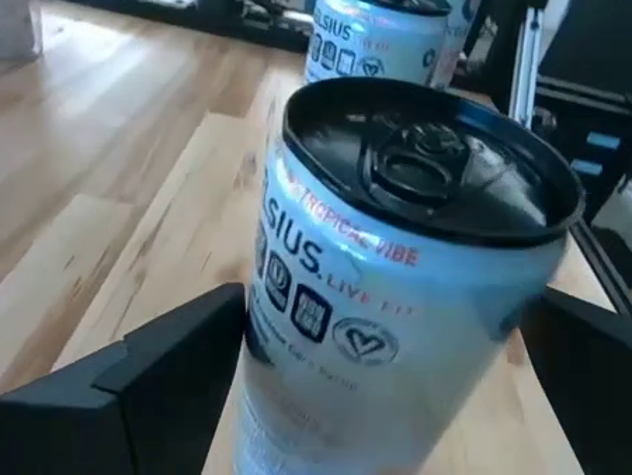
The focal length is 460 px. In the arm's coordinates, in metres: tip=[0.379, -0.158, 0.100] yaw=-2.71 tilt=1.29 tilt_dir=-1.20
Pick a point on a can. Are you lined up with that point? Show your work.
Can: pixel (423, 203)
Spot straight below the gripper: (389, 305)
Error right in the picture ≈ -0.007 m (measured parallel to the ground, though from here the point appears right of the landing spot)
Error up in the picture ≈ -0.017 m (measured parallel to the ground, though from here the point appears above the landing spot)
Picture right, in the arm's axes = (cos(yaw), sin(yaw)) = (cos(-2.71), sin(-2.71)) = (-0.908, -0.418)
Picture up, in the arm's axes = (-sin(yaw), cos(yaw)) = (0.418, -0.908)
Move = error right × picture right + error up × picture up = -0.007 × (-0.908, -0.418) + (-0.017) × (0.418, -0.908) = (-0.001, 0.018) m
Target = tip + move = (0.379, -0.158) + (-0.001, 0.018) = (0.378, -0.140) m
Distance to move = √((-0.001)² + 0.018²) = 0.018 m
Lined up (within 0.02 m)? 0.018 < 0.02, so yes
